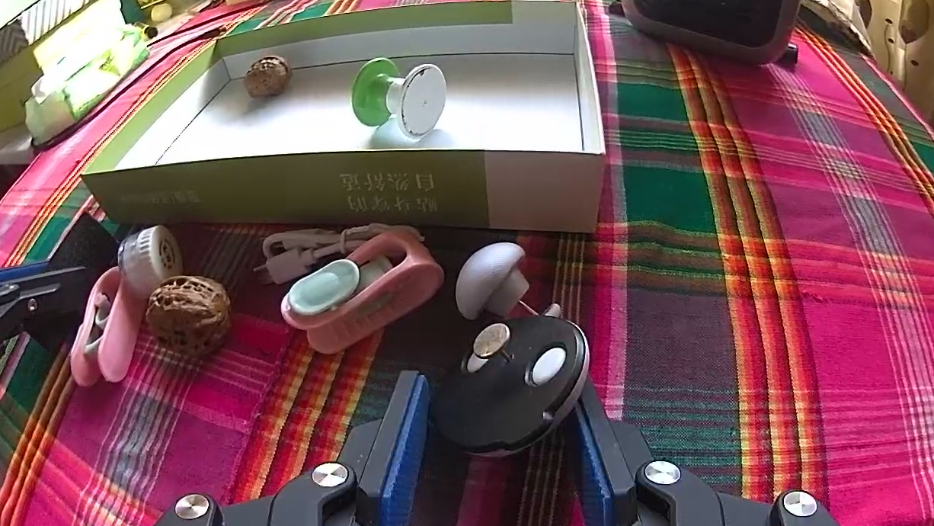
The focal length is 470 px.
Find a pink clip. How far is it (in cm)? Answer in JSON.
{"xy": [414, 276], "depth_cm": 13.7}
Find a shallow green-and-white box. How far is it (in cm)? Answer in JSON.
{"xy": [516, 152], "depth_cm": 13.7}
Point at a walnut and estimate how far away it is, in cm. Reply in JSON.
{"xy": [190, 310], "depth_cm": 12.6}
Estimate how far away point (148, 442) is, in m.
0.120
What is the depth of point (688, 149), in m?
0.194
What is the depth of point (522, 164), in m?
0.140
